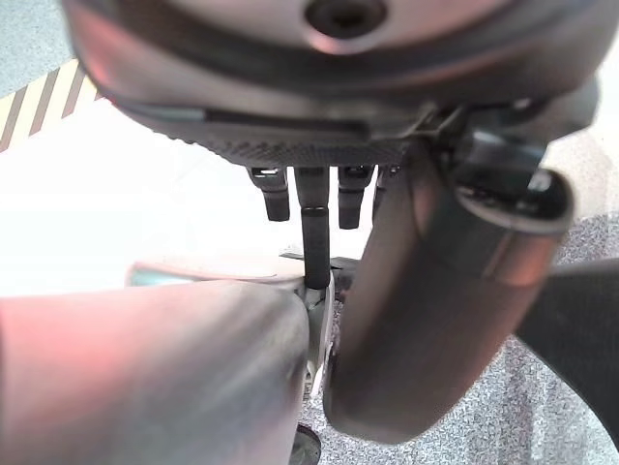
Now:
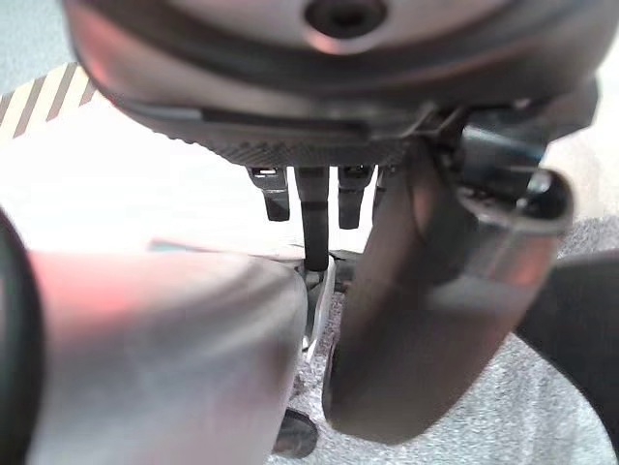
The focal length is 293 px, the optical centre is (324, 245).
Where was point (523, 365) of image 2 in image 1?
[531, 369]
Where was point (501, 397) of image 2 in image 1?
[508, 402]
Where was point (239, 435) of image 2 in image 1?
out of view
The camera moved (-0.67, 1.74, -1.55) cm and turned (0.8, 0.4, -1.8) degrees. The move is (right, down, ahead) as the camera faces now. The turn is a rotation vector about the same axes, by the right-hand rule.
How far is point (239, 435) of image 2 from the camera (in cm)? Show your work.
Match in image 1: out of view, so can't triangulate
Estimated depth ≈ 7.5 cm
